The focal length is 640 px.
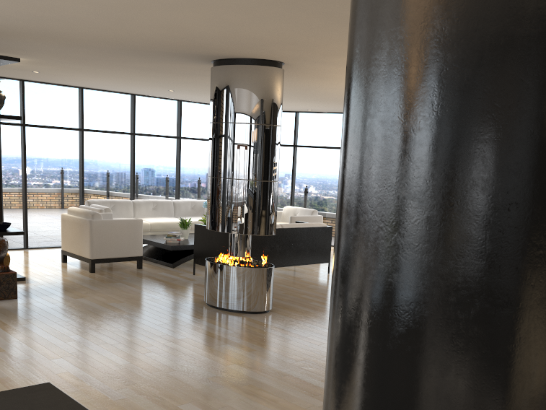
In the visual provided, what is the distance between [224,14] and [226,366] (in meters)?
2.74

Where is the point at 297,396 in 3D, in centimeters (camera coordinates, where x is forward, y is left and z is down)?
(459, -18, 142)

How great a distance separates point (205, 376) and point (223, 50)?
3243 mm

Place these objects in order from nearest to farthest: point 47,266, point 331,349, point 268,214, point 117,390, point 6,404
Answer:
1. point 6,404
2. point 331,349
3. point 117,390
4. point 268,214
5. point 47,266

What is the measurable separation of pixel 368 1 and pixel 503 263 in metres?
0.94

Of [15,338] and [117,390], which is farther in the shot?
[15,338]

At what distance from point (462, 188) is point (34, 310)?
588 centimetres

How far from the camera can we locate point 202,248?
912 cm

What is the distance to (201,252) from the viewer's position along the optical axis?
914 cm

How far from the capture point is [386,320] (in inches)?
81.6

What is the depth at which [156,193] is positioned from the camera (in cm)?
1251

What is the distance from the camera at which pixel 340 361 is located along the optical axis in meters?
2.20

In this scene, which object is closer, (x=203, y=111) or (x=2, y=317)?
(x=2, y=317)

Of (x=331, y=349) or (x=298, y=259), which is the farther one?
(x=298, y=259)

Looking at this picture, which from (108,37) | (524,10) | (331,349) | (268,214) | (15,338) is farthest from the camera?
(268,214)

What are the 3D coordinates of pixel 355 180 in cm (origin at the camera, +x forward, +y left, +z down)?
(215, -28, -8)

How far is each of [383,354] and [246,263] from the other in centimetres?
519

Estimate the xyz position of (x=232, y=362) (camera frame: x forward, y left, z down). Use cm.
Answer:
(533, 35, 134)

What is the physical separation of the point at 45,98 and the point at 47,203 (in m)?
1.72

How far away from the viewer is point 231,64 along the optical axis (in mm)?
7015

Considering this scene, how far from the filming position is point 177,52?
6838mm

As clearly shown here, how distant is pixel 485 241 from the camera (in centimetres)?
198

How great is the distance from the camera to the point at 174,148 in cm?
1270
